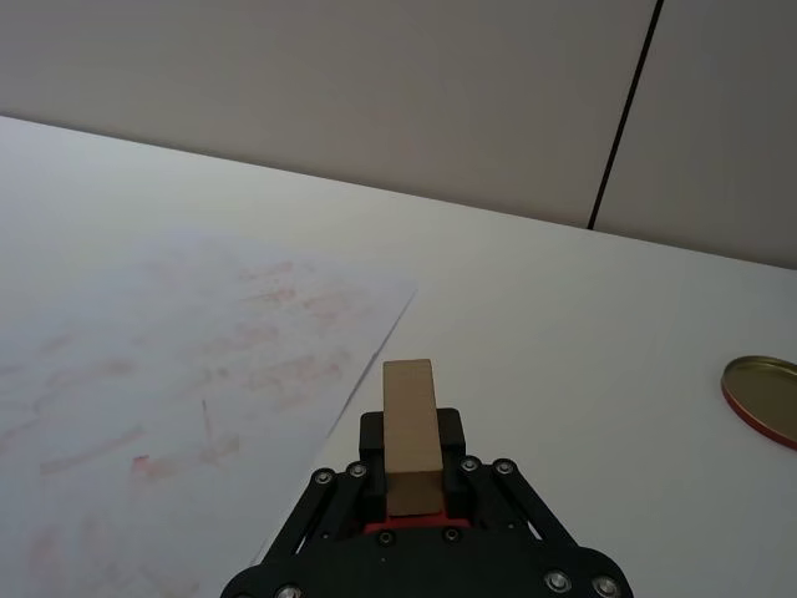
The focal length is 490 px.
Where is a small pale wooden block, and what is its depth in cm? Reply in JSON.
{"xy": [410, 430], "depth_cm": 15.9}
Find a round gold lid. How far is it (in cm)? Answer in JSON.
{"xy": [761, 396], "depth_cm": 27.6}
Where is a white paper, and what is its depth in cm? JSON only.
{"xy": [161, 338], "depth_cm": 29.5}
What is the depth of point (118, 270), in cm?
34.7
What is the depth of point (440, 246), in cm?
39.2
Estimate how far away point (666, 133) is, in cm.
36.8
